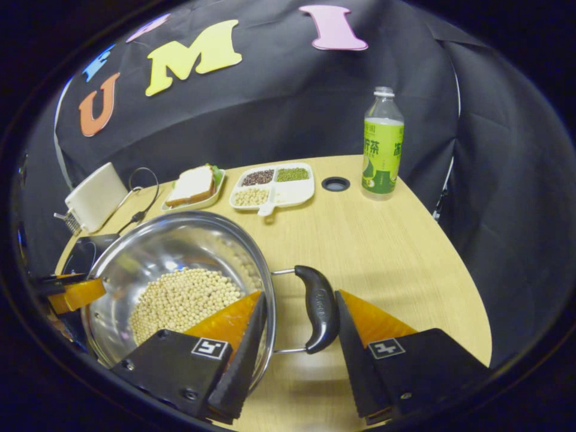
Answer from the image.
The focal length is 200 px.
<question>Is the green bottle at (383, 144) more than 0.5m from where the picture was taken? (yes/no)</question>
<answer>no</answer>
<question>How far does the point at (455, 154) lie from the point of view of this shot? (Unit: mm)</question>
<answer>466mm</answer>
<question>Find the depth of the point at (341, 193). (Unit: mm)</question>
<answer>331mm</answer>
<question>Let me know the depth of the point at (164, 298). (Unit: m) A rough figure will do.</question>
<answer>0.19m</answer>
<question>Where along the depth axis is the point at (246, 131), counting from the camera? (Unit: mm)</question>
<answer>539mm</answer>
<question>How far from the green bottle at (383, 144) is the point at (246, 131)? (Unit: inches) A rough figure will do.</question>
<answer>17in</answer>
